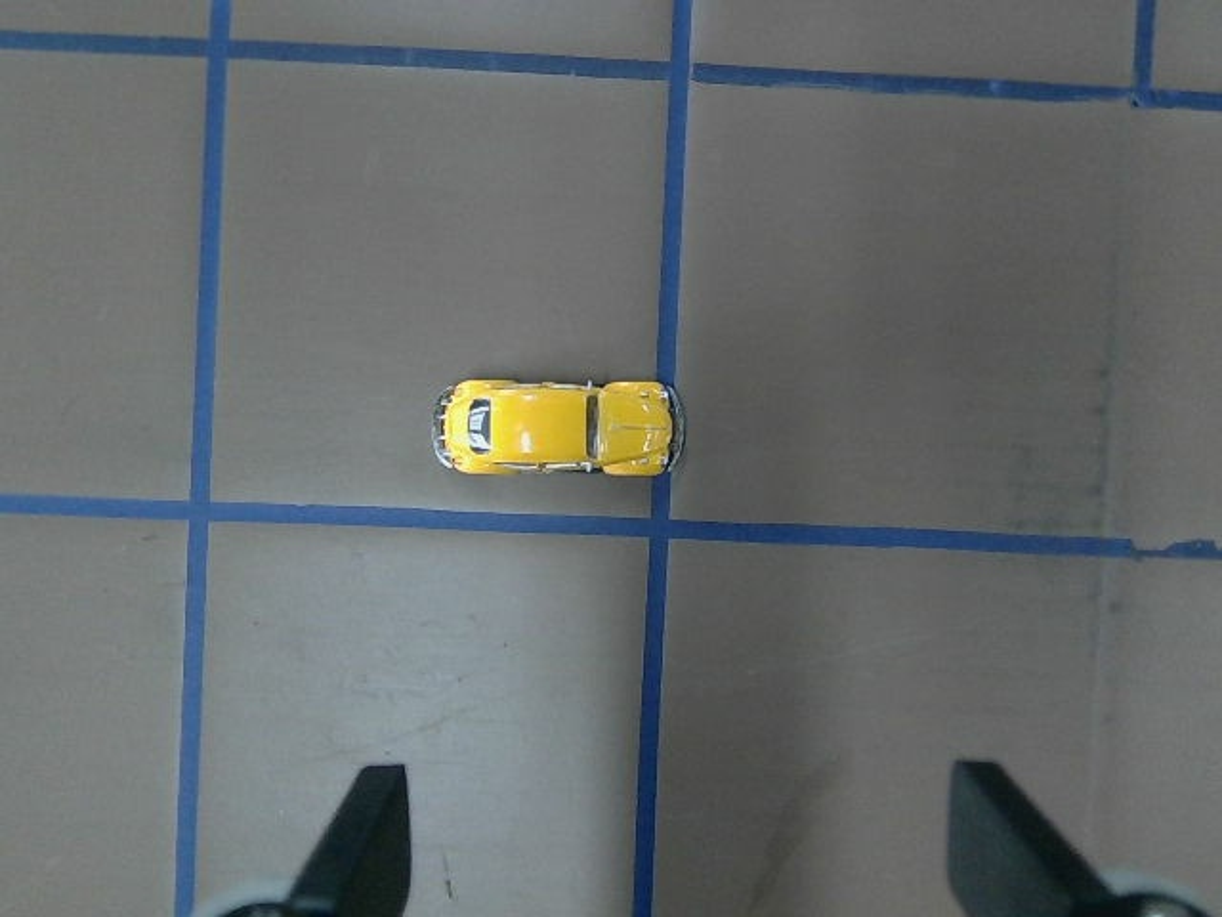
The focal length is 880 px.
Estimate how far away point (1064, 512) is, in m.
0.470
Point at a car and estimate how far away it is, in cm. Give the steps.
Location: (493, 425)
Opposite edges: (432, 427), (682, 427)
Span in pixels = 682 - 432 = 250 px
Real span: about 13.1 cm
Depth = focal length * real span / span in pixels = 880 * 13.1 / 250 = 46.1 cm
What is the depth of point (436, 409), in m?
0.464
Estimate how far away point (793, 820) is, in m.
0.471
